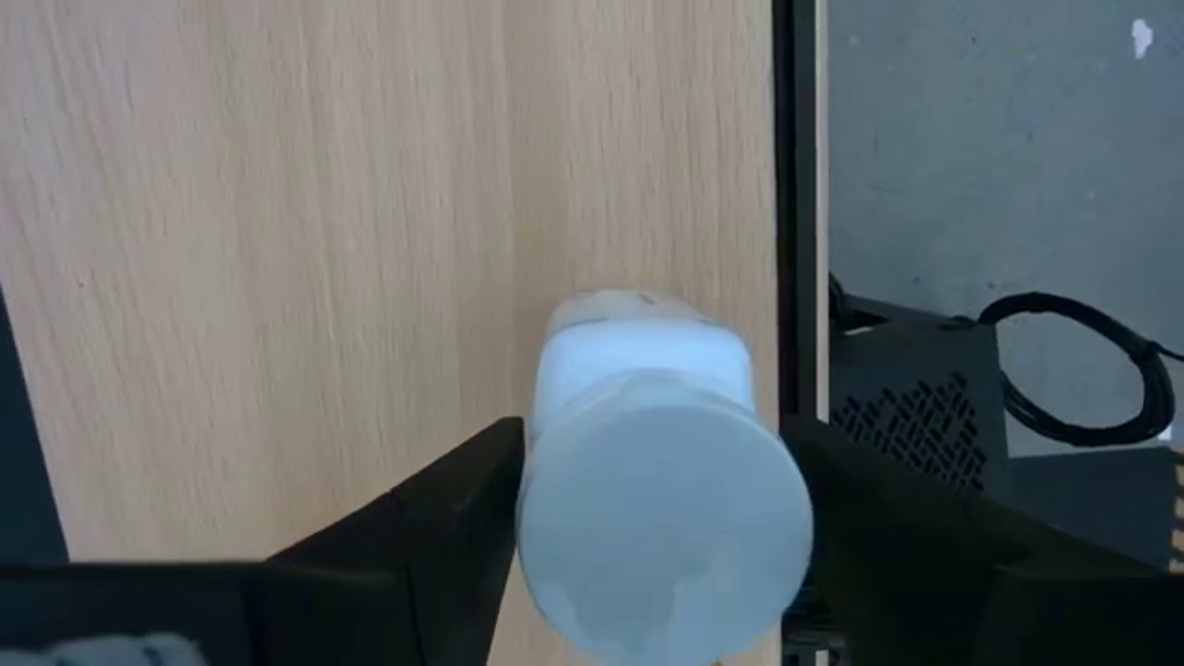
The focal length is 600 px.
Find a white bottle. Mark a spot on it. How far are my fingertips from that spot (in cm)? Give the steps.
Where the fingertips would meet: pixel (653, 438), depth ~ 10.9 cm
White bottle: pixel (668, 518), depth ~ 7.7 cm
Forward = object depth - fingertip depth = 7.7 - 10.9 = -3.2 cm
Right of the fingertips ~ -0.1 cm
Down from the fingertips ~ 0.5 cm
Distance = sqrt(forward**2 + right**2 + down**2) = sqrt((-3.2)**2 + (-0.1)**2 + 0.5**2) = 3.2 cm
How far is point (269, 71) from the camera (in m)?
0.142
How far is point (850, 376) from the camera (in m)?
0.497
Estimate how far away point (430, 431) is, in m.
0.159
